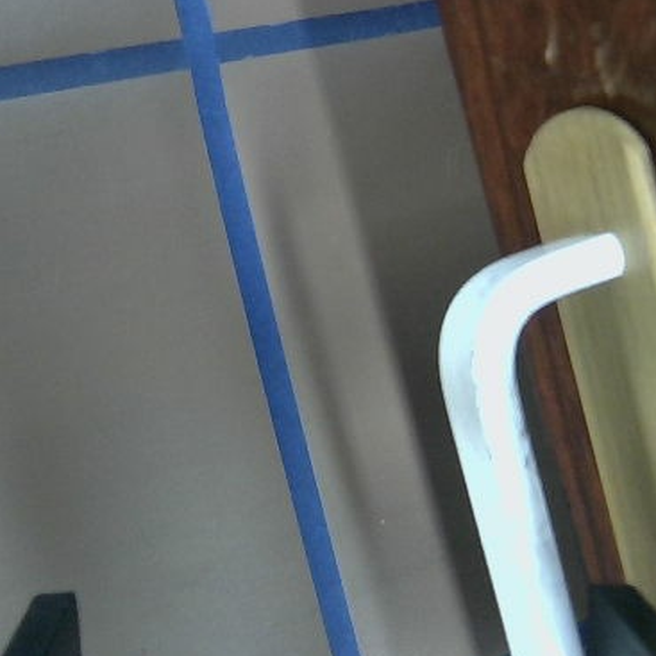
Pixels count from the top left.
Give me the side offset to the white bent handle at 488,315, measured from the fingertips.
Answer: Approximately 0.021 meters to the right.
